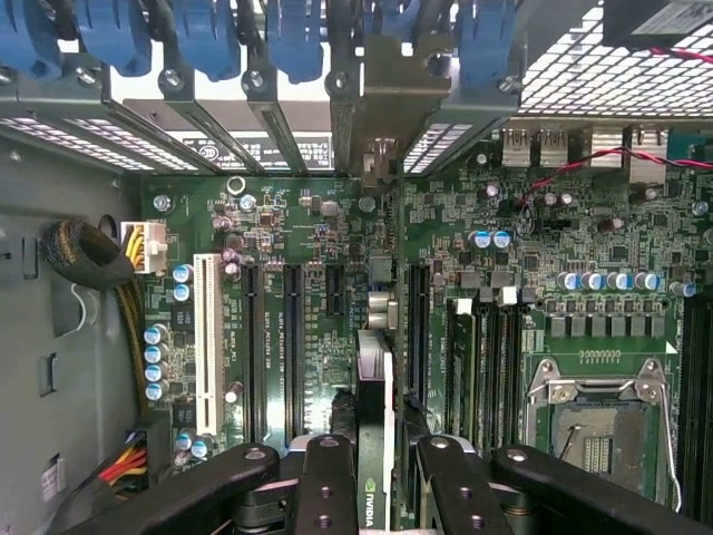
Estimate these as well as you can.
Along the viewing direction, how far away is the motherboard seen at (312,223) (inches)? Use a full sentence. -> The z-distance from the camera to the motherboard seen at (312,223) is 8.5 inches.
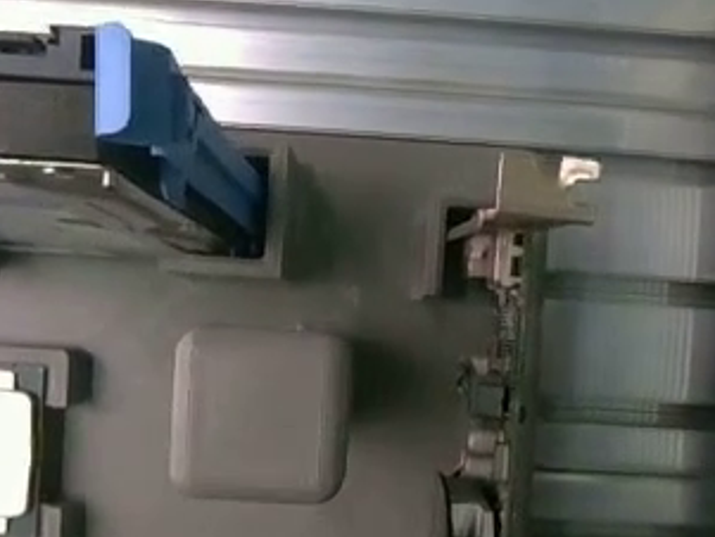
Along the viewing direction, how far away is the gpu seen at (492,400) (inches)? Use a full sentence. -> The z-distance from the camera to the gpu seen at (492,400) is 8.7 inches.
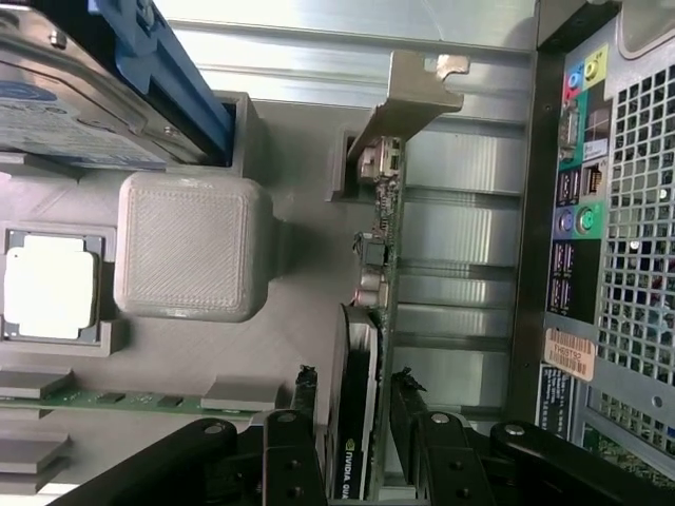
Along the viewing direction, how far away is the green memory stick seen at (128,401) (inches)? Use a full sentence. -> The z-distance from the camera to the green memory stick seen at (128,401) is 8.0 inches.
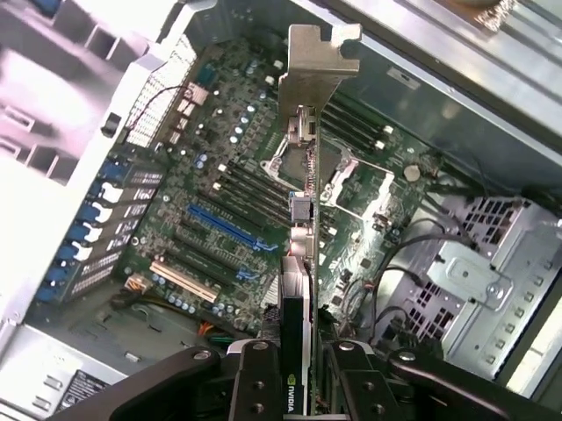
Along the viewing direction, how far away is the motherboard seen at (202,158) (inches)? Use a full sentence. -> The z-distance from the camera to the motherboard seen at (202,158) is 15.8 inches.
